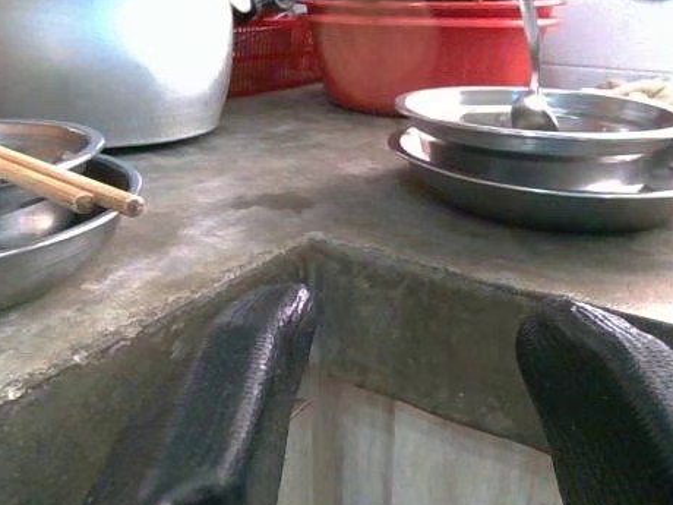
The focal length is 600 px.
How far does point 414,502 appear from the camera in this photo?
0.333 m

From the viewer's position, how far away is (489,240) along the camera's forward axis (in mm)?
272

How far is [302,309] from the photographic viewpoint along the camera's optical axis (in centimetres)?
9.7

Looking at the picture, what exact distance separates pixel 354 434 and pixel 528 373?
0.779 ft

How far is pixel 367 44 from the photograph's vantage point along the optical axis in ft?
1.752

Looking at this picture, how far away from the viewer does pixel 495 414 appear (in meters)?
0.257

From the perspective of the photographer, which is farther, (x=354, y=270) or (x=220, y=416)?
(x=354, y=270)

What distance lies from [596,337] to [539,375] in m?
0.017

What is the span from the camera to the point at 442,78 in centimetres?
53.6

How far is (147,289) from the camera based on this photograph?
9.03 inches

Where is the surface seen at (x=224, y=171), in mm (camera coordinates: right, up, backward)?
(-72, 52, -387)

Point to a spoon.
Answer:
[530, 41]

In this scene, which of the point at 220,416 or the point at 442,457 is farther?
the point at 442,457

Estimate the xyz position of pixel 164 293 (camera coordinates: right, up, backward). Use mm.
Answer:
(-64, -15, -225)

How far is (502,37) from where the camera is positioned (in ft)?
1.711

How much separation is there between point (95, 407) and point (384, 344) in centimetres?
12.8

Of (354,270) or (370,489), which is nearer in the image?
(354,270)

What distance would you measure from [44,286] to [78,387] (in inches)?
1.86
